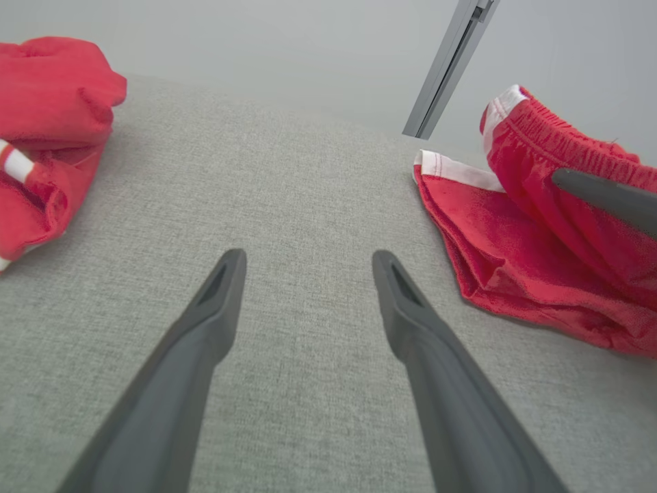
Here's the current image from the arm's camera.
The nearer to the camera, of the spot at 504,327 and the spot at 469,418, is the spot at 469,418.
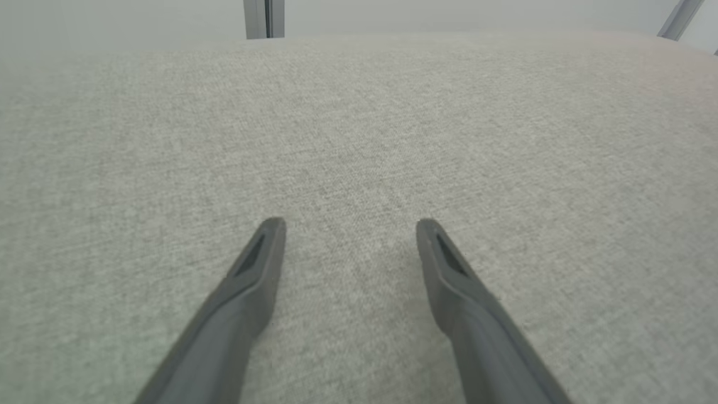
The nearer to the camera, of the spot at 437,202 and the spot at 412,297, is the spot at 412,297.
